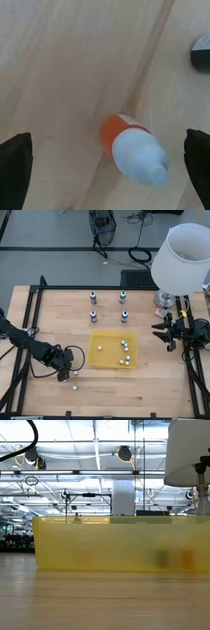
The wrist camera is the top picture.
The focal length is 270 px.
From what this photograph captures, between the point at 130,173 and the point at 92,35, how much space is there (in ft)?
0.21

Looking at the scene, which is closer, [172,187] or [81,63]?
[81,63]

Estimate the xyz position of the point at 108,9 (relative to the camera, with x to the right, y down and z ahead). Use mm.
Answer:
(2, -45, 124)

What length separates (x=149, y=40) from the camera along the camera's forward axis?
0.13 meters

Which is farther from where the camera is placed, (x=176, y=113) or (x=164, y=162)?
(x=176, y=113)

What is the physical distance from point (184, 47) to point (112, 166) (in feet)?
0.23

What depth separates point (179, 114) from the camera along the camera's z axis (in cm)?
14.0

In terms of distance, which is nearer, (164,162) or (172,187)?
(164,162)

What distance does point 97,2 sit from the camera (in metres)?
0.12

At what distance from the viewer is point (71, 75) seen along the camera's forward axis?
0.12m

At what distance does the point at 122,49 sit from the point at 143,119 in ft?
0.12

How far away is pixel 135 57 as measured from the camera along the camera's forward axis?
130mm

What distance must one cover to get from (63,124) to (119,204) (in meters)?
0.05

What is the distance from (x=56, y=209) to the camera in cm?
13.4

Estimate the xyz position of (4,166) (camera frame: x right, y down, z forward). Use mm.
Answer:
(-29, 18, 75)

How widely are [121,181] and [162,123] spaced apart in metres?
0.04

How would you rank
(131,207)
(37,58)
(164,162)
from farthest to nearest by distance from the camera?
(131,207)
(37,58)
(164,162)

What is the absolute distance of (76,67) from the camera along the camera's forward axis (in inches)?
4.92

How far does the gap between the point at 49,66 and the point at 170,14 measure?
63 millimetres

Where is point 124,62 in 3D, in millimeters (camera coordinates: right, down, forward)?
(9, -21, 129)

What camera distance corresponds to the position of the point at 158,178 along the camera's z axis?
0.10 m

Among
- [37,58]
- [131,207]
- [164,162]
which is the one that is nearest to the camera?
[164,162]

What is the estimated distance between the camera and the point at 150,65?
0.13 meters
